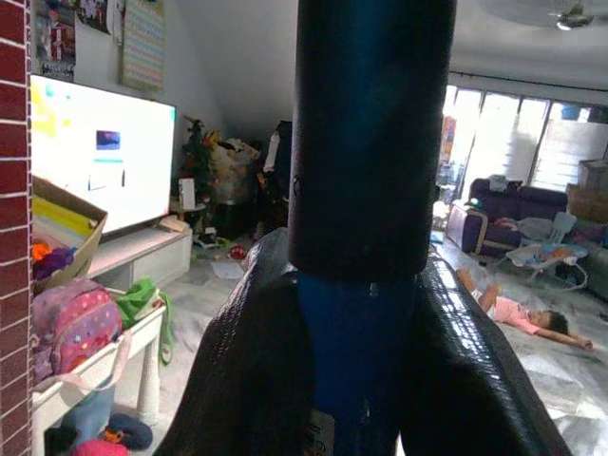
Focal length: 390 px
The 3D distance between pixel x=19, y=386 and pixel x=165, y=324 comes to 55.9 cm.
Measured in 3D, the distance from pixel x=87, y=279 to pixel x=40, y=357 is 21.1 cm.
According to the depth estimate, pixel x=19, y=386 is 60.8 cm from the camera.
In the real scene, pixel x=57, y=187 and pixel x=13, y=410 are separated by 62.5 cm, point to point.
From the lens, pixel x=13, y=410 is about 60.8 cm away.
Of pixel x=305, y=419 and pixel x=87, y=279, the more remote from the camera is pixel x=87, y=279.
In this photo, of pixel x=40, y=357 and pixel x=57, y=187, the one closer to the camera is pixel x=40, y=357.
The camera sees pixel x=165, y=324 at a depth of 116.3 cm.
